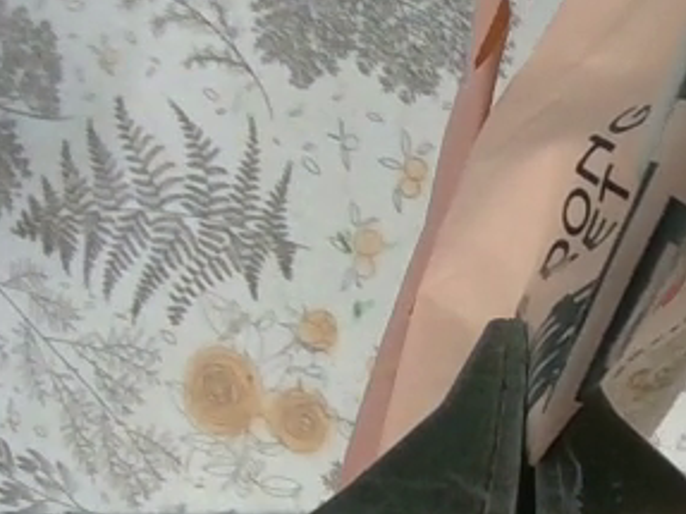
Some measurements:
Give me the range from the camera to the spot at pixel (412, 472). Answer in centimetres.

9 cm

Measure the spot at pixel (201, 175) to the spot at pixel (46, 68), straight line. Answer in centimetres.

10 cm

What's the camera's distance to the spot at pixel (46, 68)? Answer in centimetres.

51 cm

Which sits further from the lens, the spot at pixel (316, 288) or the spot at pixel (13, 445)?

the spot at pixel (13, 445)

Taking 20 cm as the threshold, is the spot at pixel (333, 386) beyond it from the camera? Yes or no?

yes

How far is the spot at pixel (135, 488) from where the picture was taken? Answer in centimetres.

50 cm

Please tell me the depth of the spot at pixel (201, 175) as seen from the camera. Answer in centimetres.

47 cm

